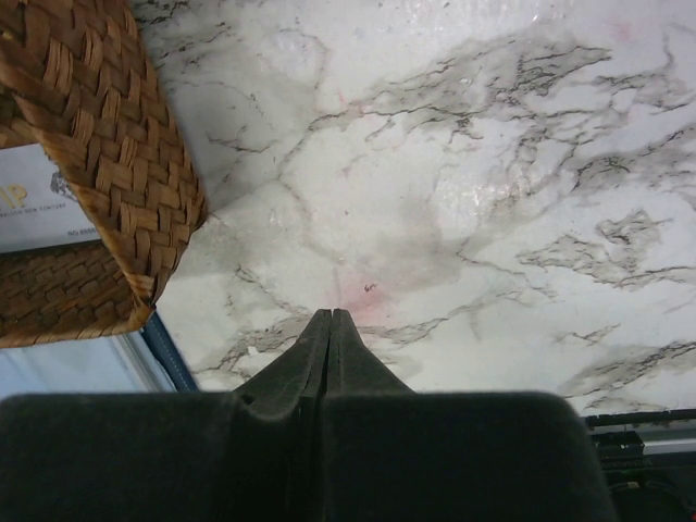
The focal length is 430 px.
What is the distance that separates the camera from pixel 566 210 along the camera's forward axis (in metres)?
0.213

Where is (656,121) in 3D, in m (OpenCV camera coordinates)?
(0.140, -0.065, 0.193)

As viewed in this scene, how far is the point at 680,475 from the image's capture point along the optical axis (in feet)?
0.900

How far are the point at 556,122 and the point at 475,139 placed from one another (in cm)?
3.7

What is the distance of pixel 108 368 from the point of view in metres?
0.252

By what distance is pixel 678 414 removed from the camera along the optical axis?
10.28 inches

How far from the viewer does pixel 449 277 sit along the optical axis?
23.1 centimetres

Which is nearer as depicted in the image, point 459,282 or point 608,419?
point 459,282

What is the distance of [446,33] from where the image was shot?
184mm

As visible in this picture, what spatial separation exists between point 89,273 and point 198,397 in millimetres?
207

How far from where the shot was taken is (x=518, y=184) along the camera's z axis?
0.684 ft

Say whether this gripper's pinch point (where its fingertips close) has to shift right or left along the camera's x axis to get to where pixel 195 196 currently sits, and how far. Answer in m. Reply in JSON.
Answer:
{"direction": "left", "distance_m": 0.067}

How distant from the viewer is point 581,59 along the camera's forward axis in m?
0.185

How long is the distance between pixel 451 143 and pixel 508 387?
152mm

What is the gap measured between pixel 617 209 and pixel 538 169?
46mm

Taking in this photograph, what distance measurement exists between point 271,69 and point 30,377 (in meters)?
0.234

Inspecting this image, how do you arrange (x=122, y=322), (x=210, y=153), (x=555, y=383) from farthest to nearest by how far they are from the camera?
(x=555, y=383) > (x=210, y=153) > (x=122, y=322)

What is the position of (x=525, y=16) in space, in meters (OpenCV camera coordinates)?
(0.074, -0.105, 0.179)

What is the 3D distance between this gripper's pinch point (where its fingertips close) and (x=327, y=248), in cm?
8.3

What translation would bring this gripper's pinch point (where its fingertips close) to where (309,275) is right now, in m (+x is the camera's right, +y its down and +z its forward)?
(-0.017, -0.013, 0.085)

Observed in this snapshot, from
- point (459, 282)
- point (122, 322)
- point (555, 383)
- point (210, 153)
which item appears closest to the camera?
point (122, 322)

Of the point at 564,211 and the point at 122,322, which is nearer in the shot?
the point at 122,322

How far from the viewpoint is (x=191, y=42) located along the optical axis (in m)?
0.190

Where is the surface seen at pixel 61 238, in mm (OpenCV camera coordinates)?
(-157, -13, 229)

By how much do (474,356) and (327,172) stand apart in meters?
0.136

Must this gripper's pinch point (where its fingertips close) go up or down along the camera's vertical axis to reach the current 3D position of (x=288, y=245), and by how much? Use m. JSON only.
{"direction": "up", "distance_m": 0.029}

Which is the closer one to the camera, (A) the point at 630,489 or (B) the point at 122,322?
(B) the point at 122,322
